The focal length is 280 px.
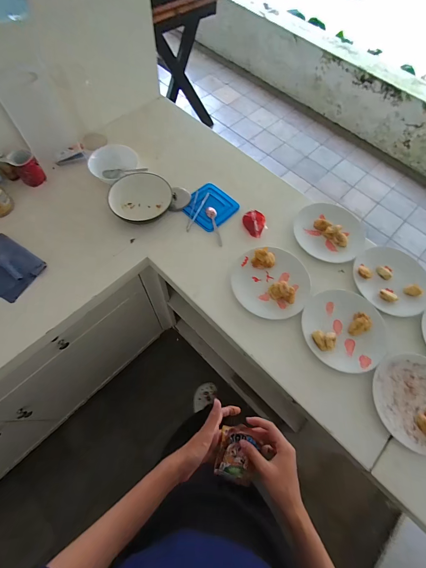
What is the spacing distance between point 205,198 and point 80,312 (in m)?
0.47

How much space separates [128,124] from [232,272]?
0.68 metres

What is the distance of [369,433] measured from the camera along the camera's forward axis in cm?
57.6

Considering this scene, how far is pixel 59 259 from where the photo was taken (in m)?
0.72

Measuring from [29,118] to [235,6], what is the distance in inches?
85.01

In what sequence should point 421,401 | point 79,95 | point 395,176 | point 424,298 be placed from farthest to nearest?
point 395,176 → point 79,95 → point 424,298 → point 421,401

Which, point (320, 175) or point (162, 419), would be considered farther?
point (320, 175)

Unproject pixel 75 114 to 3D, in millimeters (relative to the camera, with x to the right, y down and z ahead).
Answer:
(-425, -524, 854)

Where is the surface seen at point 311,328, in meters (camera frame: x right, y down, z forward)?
(0.238, 0.106, 0.664)

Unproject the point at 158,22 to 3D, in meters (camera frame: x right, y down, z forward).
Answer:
(-0.284, -1.356, 1.433)

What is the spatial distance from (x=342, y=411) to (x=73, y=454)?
4.032 ft

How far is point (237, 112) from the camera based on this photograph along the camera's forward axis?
2.13m

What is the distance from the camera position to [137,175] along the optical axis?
798 mm

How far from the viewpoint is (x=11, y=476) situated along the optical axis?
1.11 meters

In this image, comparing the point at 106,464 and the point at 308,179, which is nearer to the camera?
the point at 106,464

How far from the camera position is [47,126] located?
82.7cm

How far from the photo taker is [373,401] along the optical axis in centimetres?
59.8

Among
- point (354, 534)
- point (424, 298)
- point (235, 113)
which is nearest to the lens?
point (424, 298)

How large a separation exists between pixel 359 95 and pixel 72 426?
2.68 meters

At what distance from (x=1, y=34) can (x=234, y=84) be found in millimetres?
2114

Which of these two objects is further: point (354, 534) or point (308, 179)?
point (308, 179)

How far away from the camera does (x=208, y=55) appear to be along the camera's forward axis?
2.29 meters

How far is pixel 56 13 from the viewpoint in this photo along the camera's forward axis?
686 millimetres
